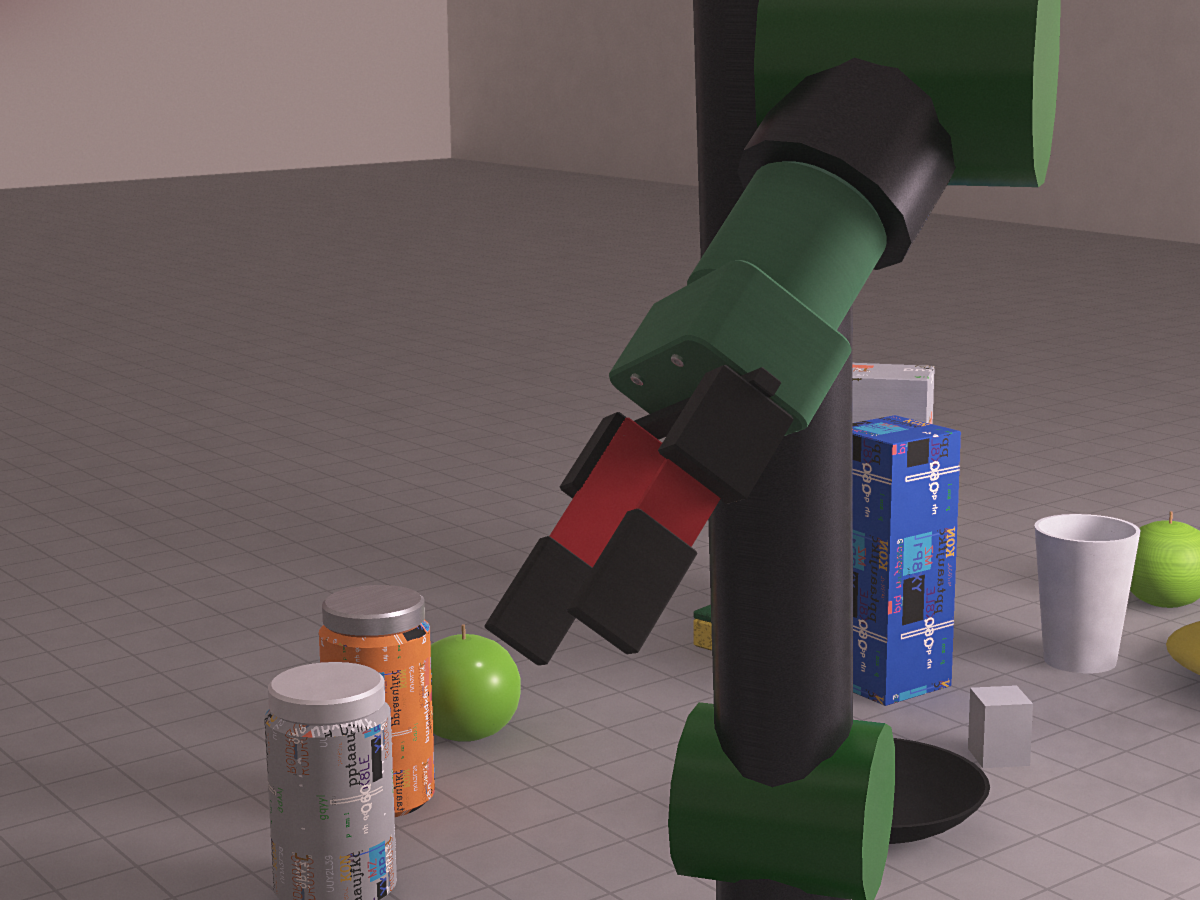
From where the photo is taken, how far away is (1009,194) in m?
4.270

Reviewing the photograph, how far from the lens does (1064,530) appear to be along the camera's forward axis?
1.491m

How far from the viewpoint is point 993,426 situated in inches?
89.70

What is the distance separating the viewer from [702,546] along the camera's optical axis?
1.796 metres

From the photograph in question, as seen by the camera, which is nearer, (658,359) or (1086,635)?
(658,359)

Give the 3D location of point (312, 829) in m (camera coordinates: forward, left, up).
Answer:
(1.062, 0.162, -0.213)

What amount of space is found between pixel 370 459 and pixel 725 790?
127.7 cm

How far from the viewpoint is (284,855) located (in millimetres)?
1076

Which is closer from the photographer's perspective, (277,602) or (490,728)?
(490,728)

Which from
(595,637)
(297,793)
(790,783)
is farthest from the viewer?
(595,637)

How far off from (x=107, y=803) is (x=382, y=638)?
0.225 metres

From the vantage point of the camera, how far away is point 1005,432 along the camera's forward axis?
2.247 metres

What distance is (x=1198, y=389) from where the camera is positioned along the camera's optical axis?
2478 mm

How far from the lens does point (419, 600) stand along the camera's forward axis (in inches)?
47.28

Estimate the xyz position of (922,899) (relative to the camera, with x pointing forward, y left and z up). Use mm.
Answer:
(1094, -187, -260)

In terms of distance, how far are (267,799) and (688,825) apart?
412mm

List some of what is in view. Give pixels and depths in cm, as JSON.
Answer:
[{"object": "cup", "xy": [1084, 588], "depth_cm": 143.0}, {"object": "block", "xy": [1000, 726], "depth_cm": 127.2}]

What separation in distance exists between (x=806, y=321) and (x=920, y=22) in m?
0.117
